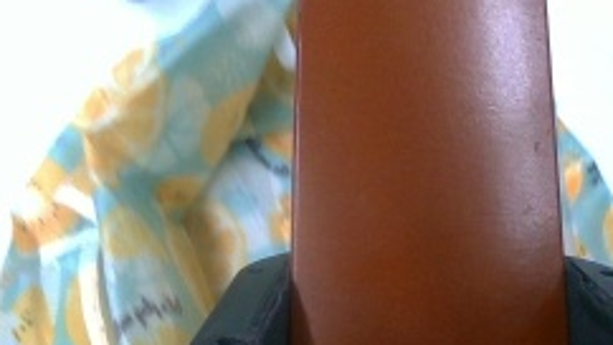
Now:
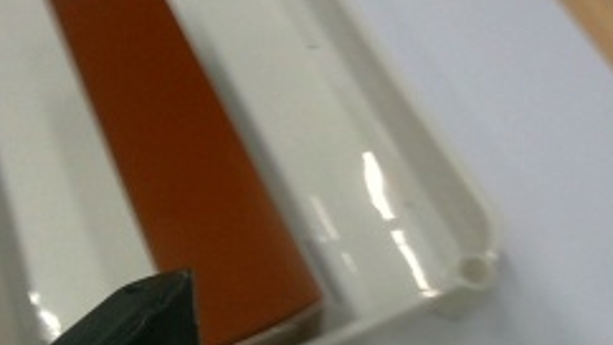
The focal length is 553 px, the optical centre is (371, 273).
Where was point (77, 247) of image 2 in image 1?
out of view
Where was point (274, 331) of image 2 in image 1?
out of view
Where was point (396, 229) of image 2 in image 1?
out of view
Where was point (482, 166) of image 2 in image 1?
out of view
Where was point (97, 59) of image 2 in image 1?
out of view
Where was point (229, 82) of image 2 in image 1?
out of view
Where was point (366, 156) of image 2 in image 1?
out of view
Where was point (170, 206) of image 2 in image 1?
out of view
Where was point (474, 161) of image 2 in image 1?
out of view
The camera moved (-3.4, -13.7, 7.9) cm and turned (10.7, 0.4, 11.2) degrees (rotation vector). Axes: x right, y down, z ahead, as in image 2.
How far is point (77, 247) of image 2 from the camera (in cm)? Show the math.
In image 1: out of view, so can't triangulate
Depth by eye ~ 24.7 cm
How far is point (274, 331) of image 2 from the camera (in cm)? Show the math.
In image 1: out of view, so can't triangulate
Depth by eye ~ 18.4 cm
